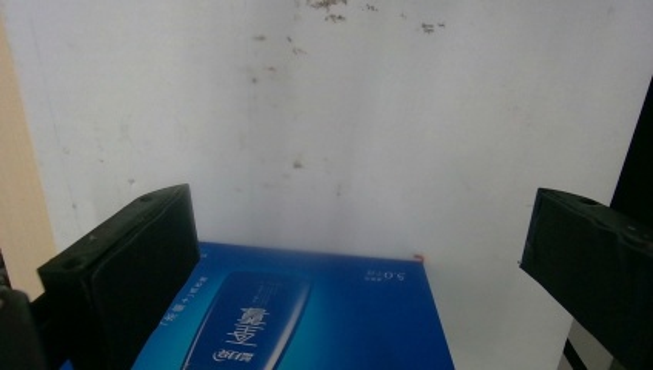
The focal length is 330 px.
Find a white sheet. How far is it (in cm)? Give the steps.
Pixel: (347, 116)
Opposite edges: (43, 185), (613, 185)
Size in the image = 613 - 43 = 570 px
Actual size ≈ 49.6 cm
Distance = focal length * actual size / size in the image = 330 * 49.6 / 570 = 28.7 cm
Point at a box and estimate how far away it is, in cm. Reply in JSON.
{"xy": [308, 316], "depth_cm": 21.9}
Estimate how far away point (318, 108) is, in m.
0.27
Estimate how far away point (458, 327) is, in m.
0.31
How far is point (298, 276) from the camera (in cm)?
26.3
